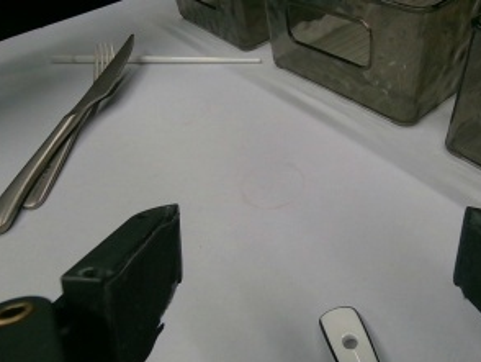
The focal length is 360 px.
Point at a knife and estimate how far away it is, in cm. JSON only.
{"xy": [4, 210], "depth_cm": 22.8}
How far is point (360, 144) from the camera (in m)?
0.233
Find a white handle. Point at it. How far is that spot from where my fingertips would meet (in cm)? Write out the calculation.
Where the fingertips would meet: at (310, 217), depth ≈ 11.2 cm
White handle: at (344, 331), depth ≈ 14.6 cm
Forward = object depth − fingertip depth = 14.6 − 11.2 = 3.4 cm
Right of the fingertips ≈ 1.7 cm
Down from the fingertips ≈ 4.9 cm
Total distance = √(forward² + right² + down²) = √(3.4² + 1.7² + 4.9²) = 6.2 cm
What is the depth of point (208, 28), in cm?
38.5
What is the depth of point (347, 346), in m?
0.142
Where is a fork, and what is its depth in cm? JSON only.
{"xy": [38, 194], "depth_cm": 24.0}
